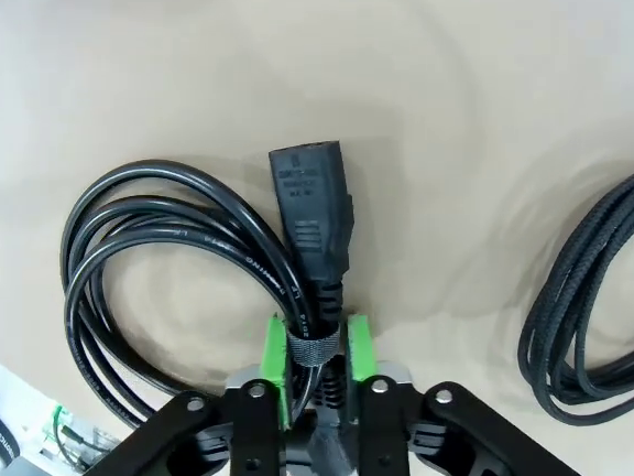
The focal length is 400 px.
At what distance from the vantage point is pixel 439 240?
13.9 centimetres

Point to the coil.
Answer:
(134, 253)

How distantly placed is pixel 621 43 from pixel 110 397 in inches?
9.96

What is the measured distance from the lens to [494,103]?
11.6 centimetres

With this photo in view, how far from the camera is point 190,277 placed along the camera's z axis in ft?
0.52

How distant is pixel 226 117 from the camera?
13.0 cm

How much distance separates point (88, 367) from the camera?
153 mm

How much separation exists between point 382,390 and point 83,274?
0.393ft

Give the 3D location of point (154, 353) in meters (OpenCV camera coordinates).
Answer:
(-0.081, 0.057, 0.182)

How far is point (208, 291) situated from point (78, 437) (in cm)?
47.7

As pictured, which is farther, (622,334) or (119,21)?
(622,334)

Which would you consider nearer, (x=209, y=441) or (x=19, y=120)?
(x=209, y=441)

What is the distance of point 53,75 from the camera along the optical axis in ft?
0.42

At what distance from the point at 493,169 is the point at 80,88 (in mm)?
157

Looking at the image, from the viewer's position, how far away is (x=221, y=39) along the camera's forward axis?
11.9cm

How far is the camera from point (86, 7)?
0.12 metres

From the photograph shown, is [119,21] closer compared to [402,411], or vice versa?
[402,411]

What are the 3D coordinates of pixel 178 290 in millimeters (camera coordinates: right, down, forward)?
(-59, 22, 163)
